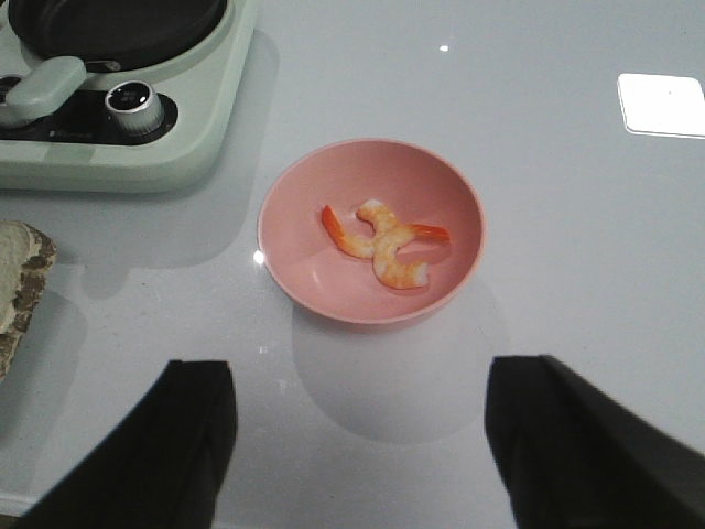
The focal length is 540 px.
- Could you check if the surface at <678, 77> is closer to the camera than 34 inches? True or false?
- True
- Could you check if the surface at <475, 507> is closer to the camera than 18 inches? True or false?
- True
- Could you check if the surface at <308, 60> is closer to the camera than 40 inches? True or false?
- True
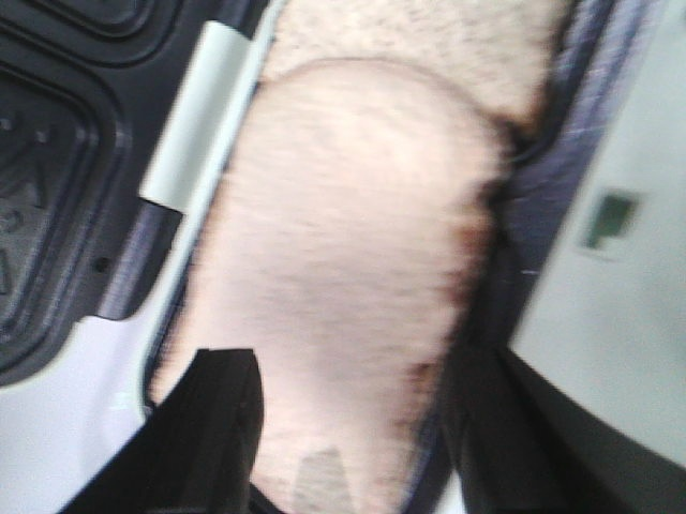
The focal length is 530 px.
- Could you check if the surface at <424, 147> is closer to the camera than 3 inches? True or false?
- False
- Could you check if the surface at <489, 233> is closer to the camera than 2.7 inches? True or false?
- False
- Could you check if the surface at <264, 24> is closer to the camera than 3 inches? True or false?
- False
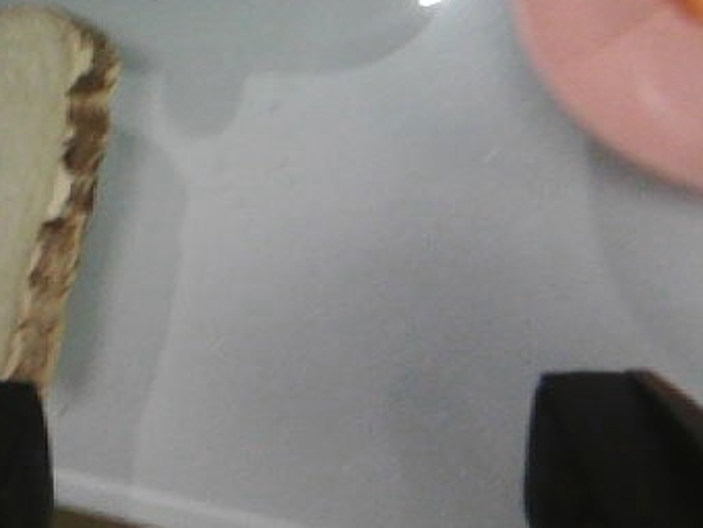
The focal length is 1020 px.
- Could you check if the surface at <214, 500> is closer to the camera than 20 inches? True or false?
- True
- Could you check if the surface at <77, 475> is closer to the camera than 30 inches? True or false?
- True
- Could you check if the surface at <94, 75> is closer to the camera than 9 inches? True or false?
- False
